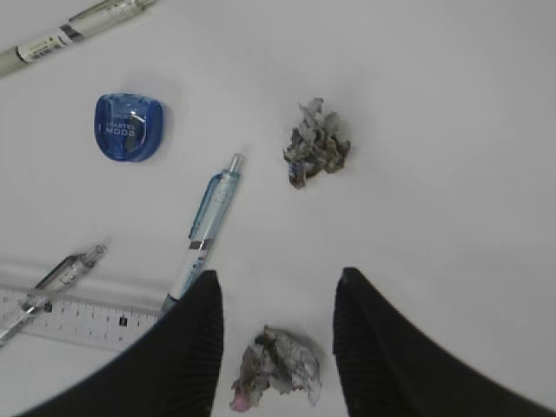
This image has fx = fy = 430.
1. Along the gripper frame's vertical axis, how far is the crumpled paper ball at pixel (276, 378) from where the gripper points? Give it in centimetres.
Shift 12.4 cm down.
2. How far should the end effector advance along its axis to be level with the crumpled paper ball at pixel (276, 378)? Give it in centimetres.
7.8 cm.
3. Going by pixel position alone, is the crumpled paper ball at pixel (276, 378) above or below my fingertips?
In the image, the crumpled paper ball at pixel (276, 378) is below the fingertips.
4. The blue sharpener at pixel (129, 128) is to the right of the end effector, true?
No
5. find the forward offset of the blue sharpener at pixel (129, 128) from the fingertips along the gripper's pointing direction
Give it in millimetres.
Around 146 mm forward.
